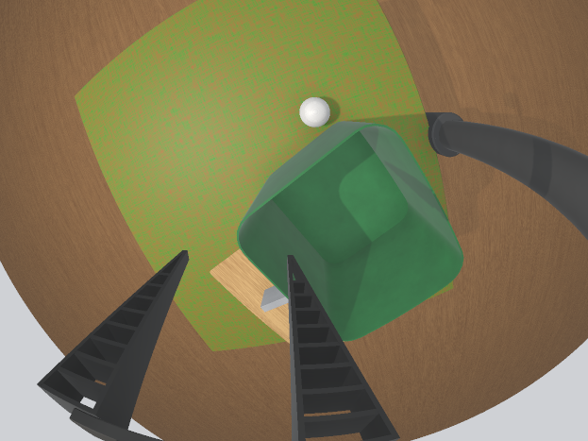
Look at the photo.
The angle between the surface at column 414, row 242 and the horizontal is 90°.
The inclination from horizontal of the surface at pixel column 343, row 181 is 0°.
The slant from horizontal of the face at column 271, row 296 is 90°.
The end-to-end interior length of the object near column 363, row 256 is 9.6 inches.
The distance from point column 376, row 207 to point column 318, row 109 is 9.1 inches.
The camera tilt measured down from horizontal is 67°.
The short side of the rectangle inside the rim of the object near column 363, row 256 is 8.6 inches.
